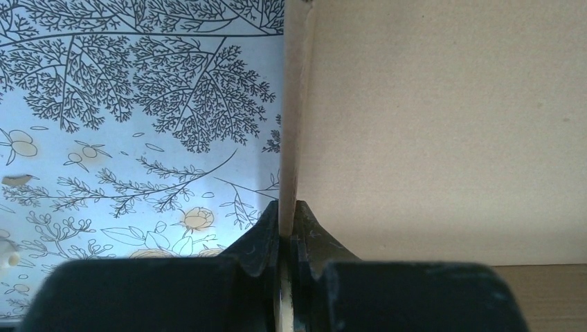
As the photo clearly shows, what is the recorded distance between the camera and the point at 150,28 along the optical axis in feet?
0.40

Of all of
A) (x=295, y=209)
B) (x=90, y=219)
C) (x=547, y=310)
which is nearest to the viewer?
(x=295, y=209)

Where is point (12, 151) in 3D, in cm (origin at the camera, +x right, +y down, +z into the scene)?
(-14.1, -0.9, 14.7)

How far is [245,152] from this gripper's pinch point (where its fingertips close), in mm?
37

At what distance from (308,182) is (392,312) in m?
0.14

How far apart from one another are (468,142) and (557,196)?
0.09 metres

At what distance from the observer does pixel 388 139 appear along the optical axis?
0.16 meters

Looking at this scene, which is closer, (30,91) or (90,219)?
(30,91)

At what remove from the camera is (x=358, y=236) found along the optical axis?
0.20m

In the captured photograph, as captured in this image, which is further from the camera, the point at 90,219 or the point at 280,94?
the point at 90,219

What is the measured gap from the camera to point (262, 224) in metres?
0.10

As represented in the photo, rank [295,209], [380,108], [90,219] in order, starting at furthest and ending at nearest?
[90,219] → [380,108] → [295,209]

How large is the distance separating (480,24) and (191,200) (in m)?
0.17

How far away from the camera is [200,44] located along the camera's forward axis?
12.5 centimetres

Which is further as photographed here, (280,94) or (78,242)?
(78,242)

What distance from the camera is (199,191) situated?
6.63 inches

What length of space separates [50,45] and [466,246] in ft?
0.87

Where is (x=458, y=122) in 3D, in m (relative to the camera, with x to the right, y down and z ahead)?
(0.085, -0.025, 0.154)

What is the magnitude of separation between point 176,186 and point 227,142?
1.64 inches

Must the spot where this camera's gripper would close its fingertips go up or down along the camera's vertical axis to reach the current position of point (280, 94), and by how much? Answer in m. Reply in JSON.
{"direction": "up", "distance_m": 0.054}

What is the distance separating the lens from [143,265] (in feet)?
0.11

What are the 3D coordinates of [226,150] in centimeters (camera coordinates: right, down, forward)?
(-3.5, -1.0, 15.5)

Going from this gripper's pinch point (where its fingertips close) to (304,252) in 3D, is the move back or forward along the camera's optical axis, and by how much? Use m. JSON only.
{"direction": "back", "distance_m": 0.068}

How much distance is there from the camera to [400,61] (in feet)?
0.44

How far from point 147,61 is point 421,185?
15.8 centimetres

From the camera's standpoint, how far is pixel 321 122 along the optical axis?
147 millimetres

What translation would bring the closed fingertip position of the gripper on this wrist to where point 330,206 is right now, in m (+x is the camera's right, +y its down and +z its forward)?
(0.023, 0.004, 0.029)
